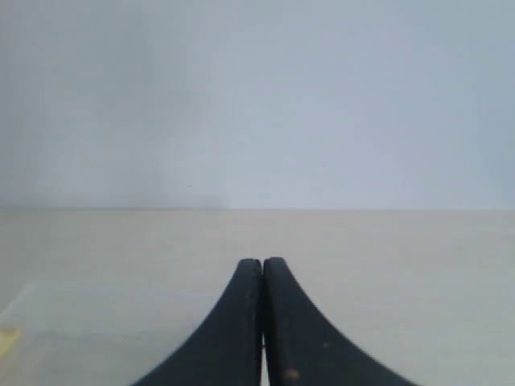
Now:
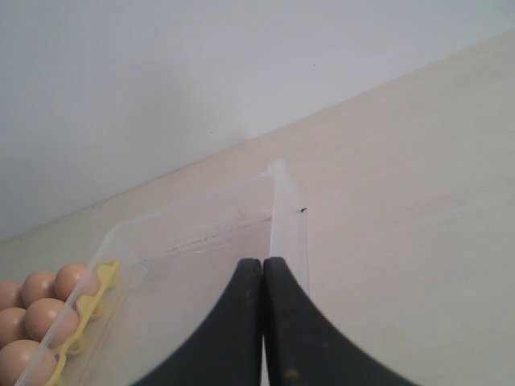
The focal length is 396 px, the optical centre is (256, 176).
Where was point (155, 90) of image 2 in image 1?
[161, 129]
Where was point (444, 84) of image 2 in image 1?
[455, 251]
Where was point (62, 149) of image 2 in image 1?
[25, 145]
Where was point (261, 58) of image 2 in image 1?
[286, 145]
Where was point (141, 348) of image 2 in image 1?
out of view
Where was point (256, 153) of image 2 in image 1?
[240, 239]
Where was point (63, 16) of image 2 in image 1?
[95, 16]
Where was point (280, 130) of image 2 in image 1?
[273, 220]
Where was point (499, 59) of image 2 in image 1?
[513, 246]
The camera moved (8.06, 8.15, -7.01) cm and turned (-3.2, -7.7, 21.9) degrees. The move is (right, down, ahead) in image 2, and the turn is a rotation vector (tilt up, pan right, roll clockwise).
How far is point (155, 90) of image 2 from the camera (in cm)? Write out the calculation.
Match in image 1: (161, 129)
Lens distortion: small
Corrected for the turn = (161, 129) rotated by (3.2, 7.7, -21.9) degrees = (200, 137)
Disparity in y = 137 - 90 = 47 px
Pixels from centre = 137 - 176 = -39 px
Depth = (focal length × move down - pixels from centre × move ahead) / disparity = (396 × 8.15 - (-39) × (-7.01)) / 47 = (3227.4 - 273.39) / 47 = 2954.01 / 47 = 62.9 cm
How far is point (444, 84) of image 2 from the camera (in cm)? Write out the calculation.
Match in image 1: (455, 251)
Lens distortion: small
Corrected for the turn = (455, 251) rotated by (3.2, 7.7, -21.9) degrees = (536, 138)
Disparity in x = 536 - 444 = 92 px
Pixels from centre = 536 - 256 = 280 px
Depth = (focal length × move right - pixels from centre × move ahead) / disparity = (396 × 8.06 - 280 × (-7.01)) / 92 = (3191.76 - (-1962.8)) / 92 = 5154.56 / 92 = 56.0 cm
